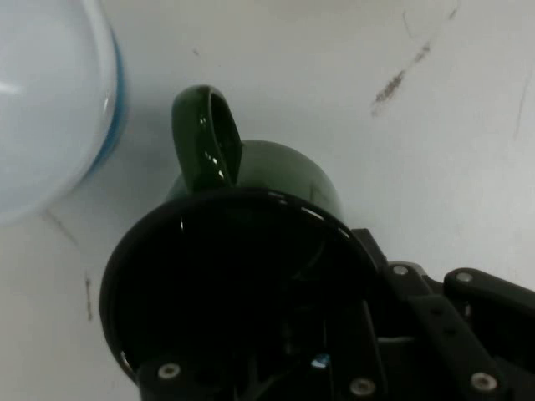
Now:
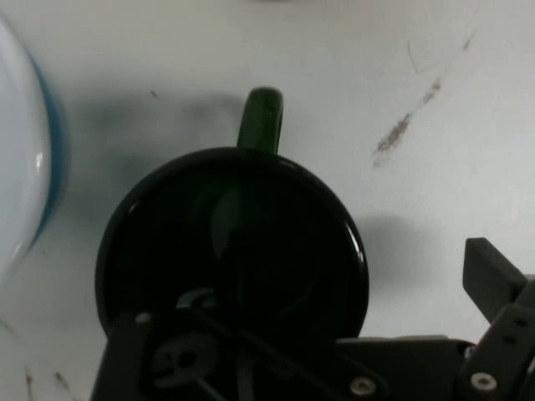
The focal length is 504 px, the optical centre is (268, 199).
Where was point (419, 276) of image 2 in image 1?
[407, 208]
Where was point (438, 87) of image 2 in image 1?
[428, 49]
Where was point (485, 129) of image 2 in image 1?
[467, 85]
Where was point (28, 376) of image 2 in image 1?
[87, 279]
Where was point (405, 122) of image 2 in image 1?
[399, 78]
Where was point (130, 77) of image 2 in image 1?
[177, 38]
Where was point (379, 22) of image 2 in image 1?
out of view
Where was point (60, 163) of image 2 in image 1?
[120, 107]
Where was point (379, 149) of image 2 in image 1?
[377, 101]
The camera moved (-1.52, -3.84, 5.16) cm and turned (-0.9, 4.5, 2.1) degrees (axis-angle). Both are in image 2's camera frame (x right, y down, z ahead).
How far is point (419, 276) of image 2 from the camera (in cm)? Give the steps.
In image 1: (407, 208)
Lens distortion: small
With the camera's turn undone = (407, 208) rotated by (0.9, -4.5, -2.1) degrees = (365, 196)
Parallax in y = 196 − 276 = -80 px
Pixels from centre = 196 − 199 = -3 px
Depth = (focal length × move down − pixels from centre × move ahead) / parallax = (504 × (-3.84) − (-3) × 5.16) / (-80) = (-1935.36 − (-15.48)) / (-80) = -1919.88 / (-80) = 24.0 cm
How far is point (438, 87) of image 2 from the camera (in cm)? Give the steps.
In image 1: (428, 49)
Lens distortion: small
With the camera's turn undone = (428, 49) rotated by (0.9, -4.5, -2.1) degrees = (380, 39)
Parallax in x = 380 − 438 = -58 px
Pixels from centre = 380 − 268 = 112 px
Depth = (focal length × move right − pixels from centre × move ahead) / parallax = (504 × (-1.52) − 112 × 5.16) / (-58) = (-766.08 − 577.92) / (-58) = -1344 / (-58) = 23.2 cm
